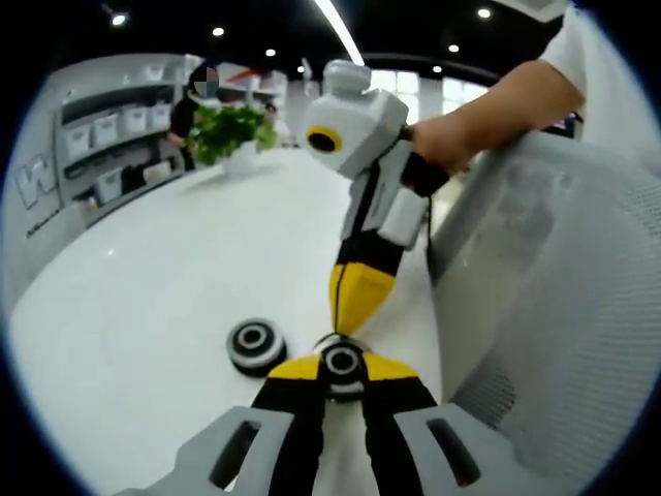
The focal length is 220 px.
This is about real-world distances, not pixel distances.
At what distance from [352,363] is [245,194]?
49.4 cm

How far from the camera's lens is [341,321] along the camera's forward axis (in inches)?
5.13

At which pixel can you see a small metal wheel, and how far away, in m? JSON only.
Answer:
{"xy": [341, 360], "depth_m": 0.124}

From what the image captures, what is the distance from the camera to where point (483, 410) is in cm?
9.5

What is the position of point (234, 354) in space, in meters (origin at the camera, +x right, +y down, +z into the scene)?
(-0.066, 0.066, 0.121)

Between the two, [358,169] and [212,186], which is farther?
[212,186]

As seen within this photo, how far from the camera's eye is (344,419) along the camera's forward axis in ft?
0.343

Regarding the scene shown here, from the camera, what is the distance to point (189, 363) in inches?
5.05

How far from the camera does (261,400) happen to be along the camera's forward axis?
6.2 centimetres

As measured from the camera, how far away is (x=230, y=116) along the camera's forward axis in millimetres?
579

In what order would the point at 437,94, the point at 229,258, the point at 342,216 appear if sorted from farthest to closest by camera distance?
the point at 437,94, the point at 342,216, the point at 229,258

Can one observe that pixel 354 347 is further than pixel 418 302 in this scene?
No

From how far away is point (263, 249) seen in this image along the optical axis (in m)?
0.270

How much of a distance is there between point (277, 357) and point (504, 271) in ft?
0.608

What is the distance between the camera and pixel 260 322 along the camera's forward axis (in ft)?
0.477

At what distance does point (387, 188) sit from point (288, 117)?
5.045 m

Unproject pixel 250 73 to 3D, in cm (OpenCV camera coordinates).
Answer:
(-131.8, -274.9, 232.0)

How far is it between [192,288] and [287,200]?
10.87 inches
